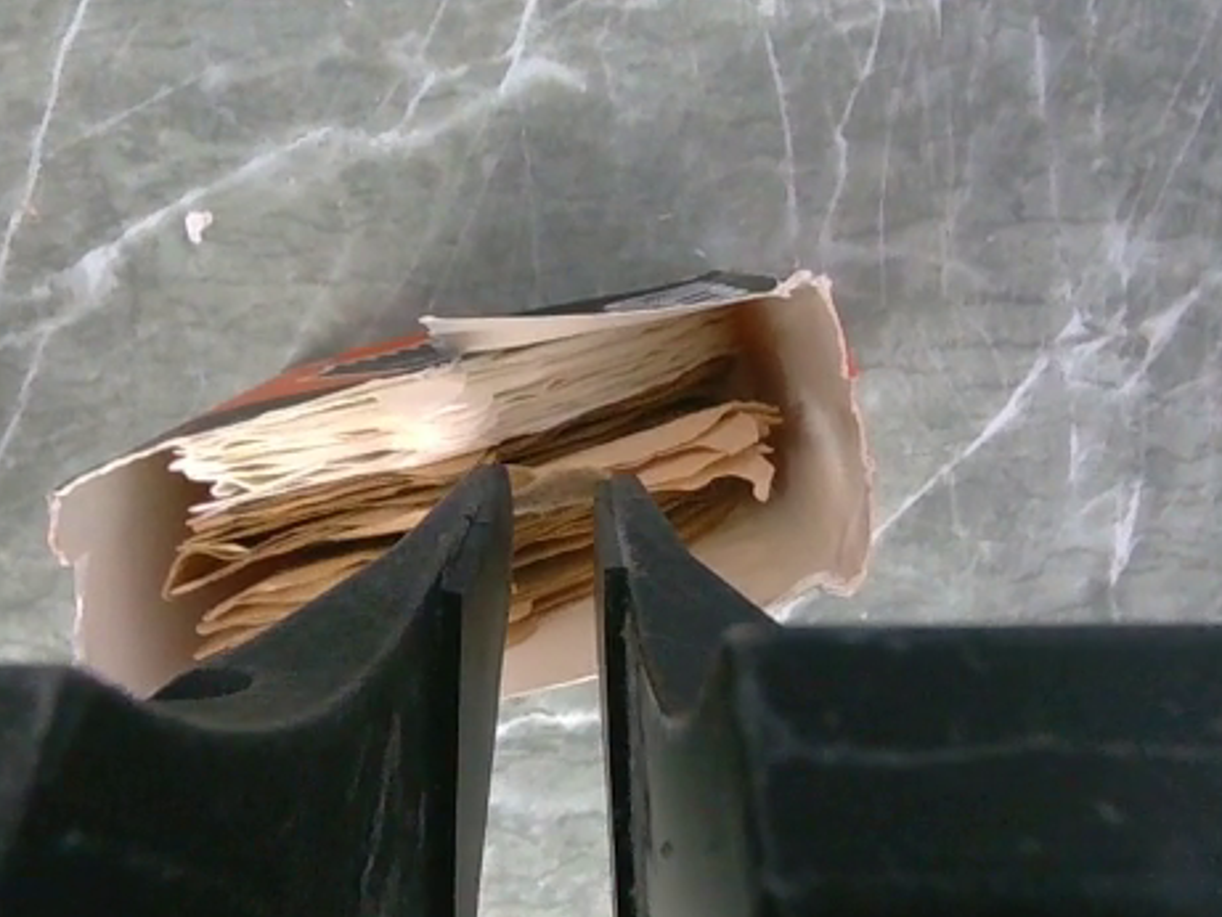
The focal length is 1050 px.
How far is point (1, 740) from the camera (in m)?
0.032
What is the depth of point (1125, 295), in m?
0.297
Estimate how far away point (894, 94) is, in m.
0.291
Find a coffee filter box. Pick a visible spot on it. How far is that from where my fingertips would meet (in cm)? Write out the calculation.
Where the fingertips would meet: pixel (570, 478), depth ≈ 14.9 cm
Coffee filter box: pixel (706, 388), depth ≈ 20.8 cm
Forward = object depth - fingertip depth = 20.8 - 14.9 = 5.9 cm
Right of the fingertips ≈ 2.6 cm
Down from the fingertips ≈ -1.1 cm
Total distance = √(forward² + right² + down²) = √(5.9² + 2.6² + (-1.1)²) = 6.5 cm
